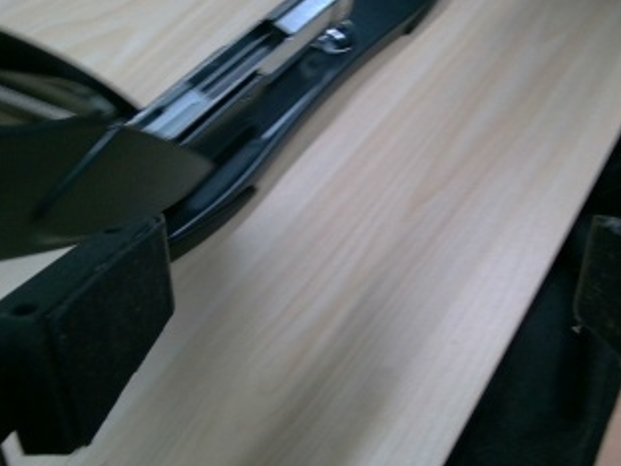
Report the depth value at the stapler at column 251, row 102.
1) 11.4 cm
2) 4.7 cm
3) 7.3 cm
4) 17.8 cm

4

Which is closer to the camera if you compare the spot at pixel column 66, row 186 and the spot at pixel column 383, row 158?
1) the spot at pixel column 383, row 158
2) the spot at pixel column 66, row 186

2

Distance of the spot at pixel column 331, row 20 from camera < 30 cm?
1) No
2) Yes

2

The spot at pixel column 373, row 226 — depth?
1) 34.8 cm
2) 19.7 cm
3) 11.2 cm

2

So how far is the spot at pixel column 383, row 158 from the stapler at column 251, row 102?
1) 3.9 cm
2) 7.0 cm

2

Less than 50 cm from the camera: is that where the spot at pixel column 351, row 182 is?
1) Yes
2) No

1

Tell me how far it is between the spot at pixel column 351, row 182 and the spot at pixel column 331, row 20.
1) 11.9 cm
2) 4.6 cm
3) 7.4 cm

3

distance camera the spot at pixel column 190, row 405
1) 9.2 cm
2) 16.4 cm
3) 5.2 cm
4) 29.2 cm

2

